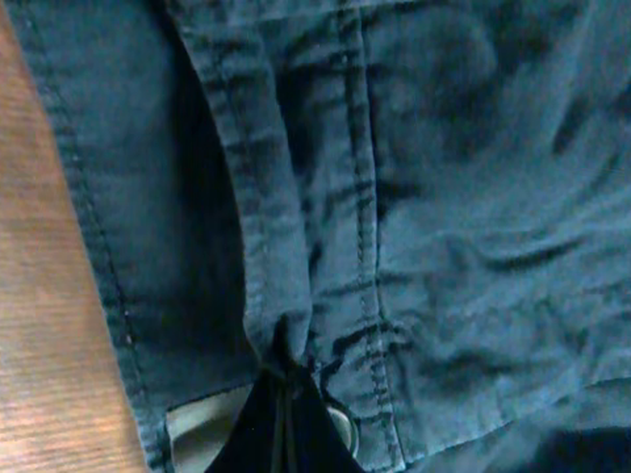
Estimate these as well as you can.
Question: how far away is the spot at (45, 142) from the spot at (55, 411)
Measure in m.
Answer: approximately 0.06 meters

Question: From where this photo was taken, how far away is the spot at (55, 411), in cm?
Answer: approximately 9 centimeters

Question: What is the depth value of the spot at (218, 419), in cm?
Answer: approximately 10 centimeters

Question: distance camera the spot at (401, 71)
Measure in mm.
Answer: approximately 101 millimeters

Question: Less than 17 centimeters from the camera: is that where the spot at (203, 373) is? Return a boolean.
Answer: true

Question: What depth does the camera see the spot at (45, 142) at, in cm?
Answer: approximately 7 centimeters

